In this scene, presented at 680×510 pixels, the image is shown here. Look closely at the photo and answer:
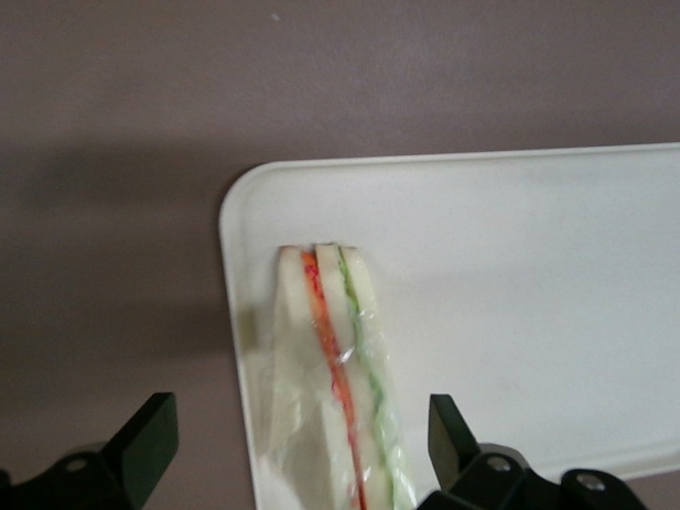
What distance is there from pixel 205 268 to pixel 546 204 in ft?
0.702

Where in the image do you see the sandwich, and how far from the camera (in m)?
[334,379], 0.214 m

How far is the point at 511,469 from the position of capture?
101mm

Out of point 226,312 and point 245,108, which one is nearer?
point 245,108

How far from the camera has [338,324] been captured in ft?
0.751

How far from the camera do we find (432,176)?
0.253 metres

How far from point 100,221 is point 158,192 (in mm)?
35

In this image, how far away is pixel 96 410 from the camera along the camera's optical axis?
0.847 feet

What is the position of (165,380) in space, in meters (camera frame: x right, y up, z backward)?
(-0.107, -0.078, -0.261)

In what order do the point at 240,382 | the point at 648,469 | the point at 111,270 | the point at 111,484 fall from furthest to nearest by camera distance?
the point at 648,469 → the point at 240,382 → the point at 111,270 → the point at 111,484

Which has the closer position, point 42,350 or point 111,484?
point 111,484

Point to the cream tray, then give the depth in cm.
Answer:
(556, 278), 29.0 cm

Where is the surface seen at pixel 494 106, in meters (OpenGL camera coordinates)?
(0.089, 0.086, -0.248)

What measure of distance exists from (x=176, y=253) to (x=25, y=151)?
0.087 metres

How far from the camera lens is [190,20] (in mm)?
208

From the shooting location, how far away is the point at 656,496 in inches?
15.02

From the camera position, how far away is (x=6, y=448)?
0.836 ft

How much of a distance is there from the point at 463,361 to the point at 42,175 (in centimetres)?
27.6

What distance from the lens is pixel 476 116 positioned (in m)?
0.248
